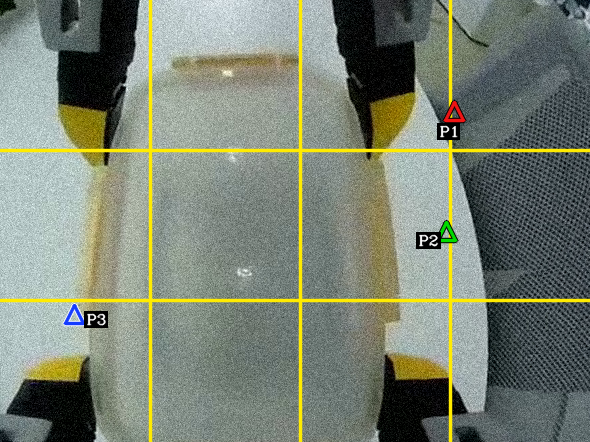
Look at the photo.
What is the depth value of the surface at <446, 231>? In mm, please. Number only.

193

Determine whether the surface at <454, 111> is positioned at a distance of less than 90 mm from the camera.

No.

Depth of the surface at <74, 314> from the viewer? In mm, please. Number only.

141

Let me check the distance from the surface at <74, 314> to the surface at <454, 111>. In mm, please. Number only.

343

